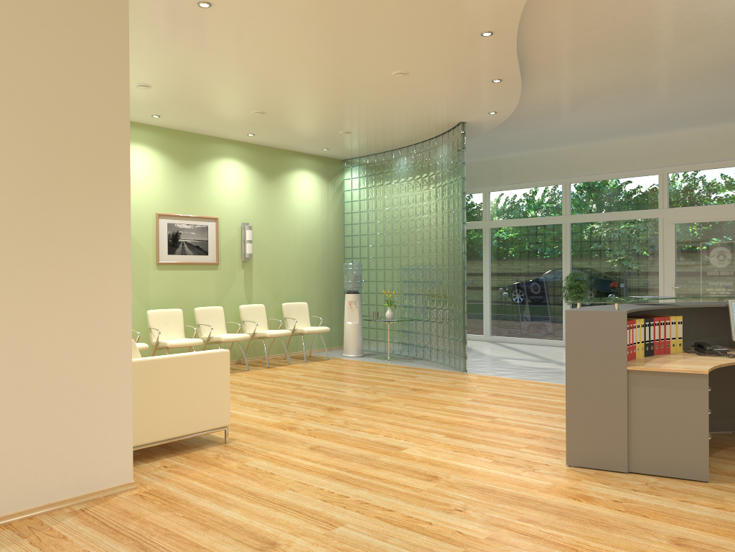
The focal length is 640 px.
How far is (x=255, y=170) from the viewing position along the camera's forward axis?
9866 mm

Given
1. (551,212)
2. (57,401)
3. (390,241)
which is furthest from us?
(551,212)

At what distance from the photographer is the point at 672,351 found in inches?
192

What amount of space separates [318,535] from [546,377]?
5.44 meters

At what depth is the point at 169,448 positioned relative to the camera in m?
4.93

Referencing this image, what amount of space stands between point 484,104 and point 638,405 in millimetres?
4519

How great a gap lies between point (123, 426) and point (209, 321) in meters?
5.10

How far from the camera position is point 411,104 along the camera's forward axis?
761cm

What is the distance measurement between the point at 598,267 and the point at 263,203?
19.0ft

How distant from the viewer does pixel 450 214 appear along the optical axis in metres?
9.02

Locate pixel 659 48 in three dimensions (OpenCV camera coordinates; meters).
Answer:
(2.83, -2.21, 6.18)

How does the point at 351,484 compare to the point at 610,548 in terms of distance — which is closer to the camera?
the point at 610,548

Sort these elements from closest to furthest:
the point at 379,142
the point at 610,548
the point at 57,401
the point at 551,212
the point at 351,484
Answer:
1. the point at 610,548
2. the point at 57,401
3. the point at 351,484
4. the point at 379,142
5. the point at 551,212

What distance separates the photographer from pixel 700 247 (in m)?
9.89

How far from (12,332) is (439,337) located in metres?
6.65

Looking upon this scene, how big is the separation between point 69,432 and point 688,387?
12.5 feet

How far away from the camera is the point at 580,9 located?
5.26 m

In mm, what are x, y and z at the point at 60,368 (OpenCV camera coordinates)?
(-1768, 531, 3667)

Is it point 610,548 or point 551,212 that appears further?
point 551,212

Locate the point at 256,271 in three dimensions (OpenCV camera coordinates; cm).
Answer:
(-172, -7, 987)

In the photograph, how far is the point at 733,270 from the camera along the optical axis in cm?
959

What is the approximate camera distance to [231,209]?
31.2 feet
